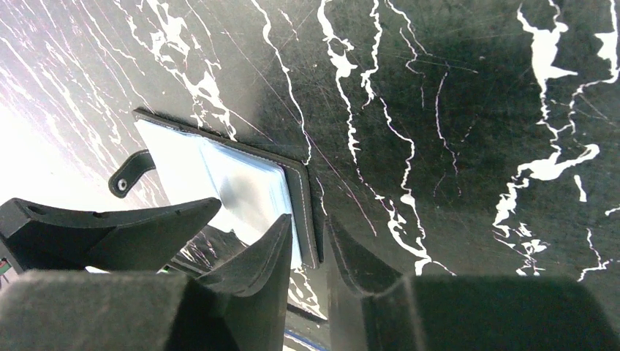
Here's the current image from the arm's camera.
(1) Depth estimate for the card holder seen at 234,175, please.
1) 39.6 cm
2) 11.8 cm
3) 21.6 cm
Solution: 3
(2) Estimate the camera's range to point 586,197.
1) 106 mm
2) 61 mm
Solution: 1
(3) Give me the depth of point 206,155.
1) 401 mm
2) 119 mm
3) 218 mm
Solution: 3
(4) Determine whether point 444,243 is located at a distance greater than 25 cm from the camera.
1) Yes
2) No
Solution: 2
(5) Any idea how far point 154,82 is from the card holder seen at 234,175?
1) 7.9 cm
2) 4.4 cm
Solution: 1
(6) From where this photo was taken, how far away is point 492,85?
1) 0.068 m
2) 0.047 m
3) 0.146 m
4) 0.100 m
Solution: 4
